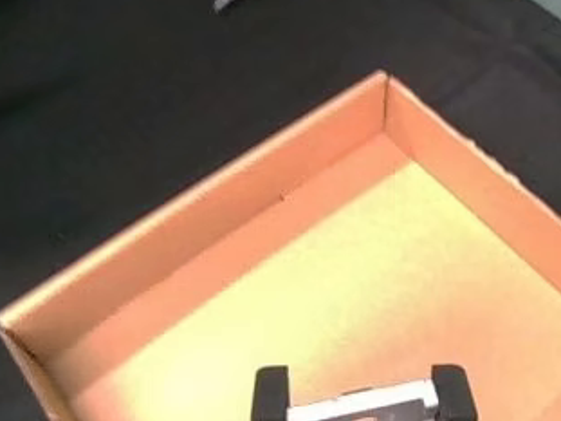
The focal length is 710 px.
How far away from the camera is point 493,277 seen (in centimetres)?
31.9

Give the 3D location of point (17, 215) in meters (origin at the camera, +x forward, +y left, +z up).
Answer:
(0.354, 0.129, -0.002)

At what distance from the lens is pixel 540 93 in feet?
1.224

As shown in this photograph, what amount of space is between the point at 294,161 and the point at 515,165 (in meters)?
0.112

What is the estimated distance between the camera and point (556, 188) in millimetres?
343

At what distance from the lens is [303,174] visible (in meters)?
0.344

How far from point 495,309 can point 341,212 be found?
0.083 metres

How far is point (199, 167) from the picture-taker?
364 mm

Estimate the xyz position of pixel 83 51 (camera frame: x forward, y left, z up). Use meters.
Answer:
(0.412, 0.115, 0.093)

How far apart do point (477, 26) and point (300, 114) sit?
12.1 cm

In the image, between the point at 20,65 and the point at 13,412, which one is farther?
the point at 20,65

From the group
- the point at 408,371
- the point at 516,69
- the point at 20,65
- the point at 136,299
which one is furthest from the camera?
the point at 20,65

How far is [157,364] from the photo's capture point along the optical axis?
0.307 metres

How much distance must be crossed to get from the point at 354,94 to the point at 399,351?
4.59 inches

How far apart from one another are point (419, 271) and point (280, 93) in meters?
0.129

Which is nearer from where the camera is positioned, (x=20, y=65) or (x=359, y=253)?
(x=359, y=253)

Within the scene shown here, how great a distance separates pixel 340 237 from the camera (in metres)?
0.334

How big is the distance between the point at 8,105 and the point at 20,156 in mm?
38

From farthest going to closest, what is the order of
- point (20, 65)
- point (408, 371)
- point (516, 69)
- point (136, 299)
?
point (20, 65)
point (516, 69)
point (136, 299)
point (408, 371)

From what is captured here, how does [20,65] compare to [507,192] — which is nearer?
[507,192]

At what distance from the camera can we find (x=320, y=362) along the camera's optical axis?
30.3 cm

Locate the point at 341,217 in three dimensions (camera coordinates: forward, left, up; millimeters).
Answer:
(339, -29, -3)

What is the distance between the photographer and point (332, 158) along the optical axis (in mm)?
351
